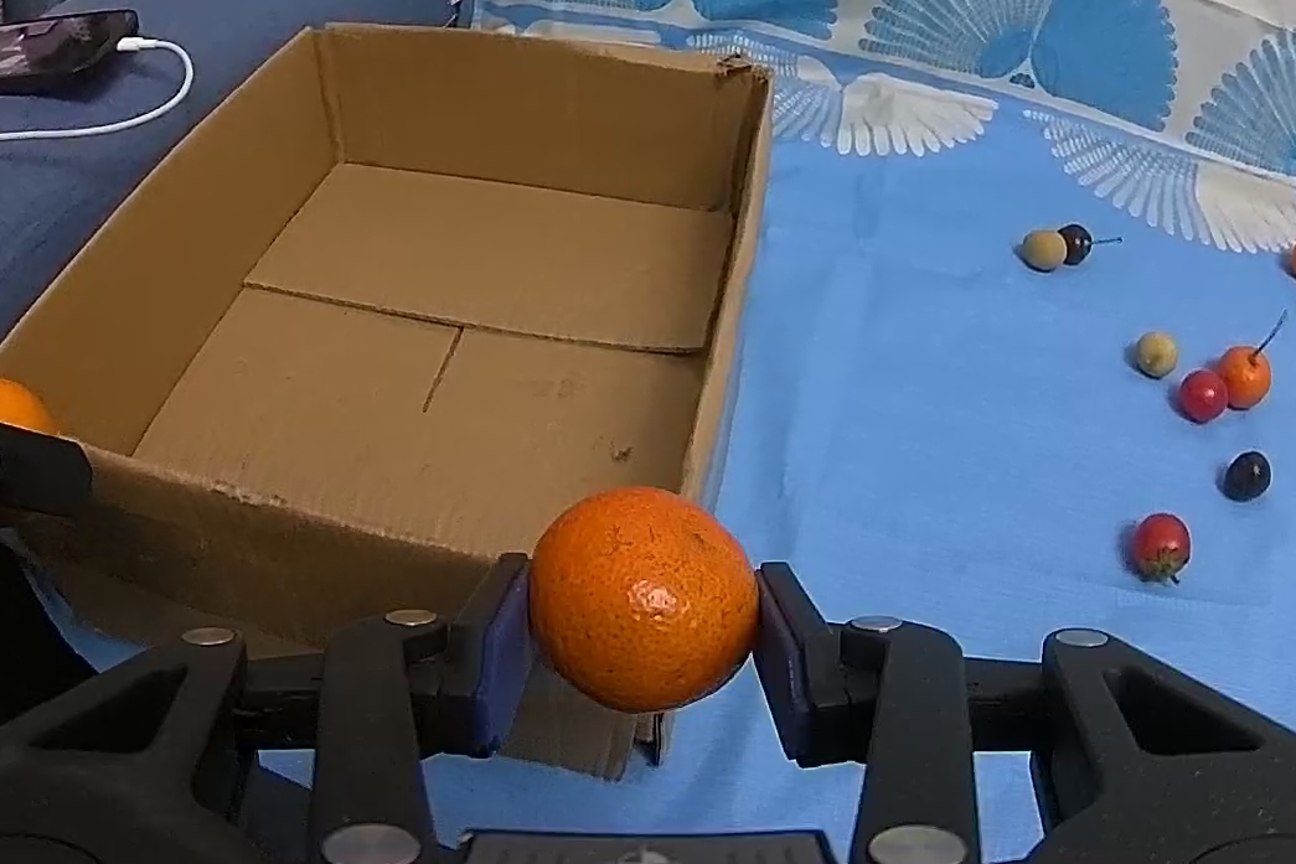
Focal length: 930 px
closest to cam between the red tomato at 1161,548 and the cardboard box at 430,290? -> The red tomato.
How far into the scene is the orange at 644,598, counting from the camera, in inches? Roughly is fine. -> 5 inches.
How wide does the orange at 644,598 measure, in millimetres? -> 34 millimetres.
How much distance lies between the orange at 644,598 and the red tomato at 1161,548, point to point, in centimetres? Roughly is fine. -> 37 centimetres.
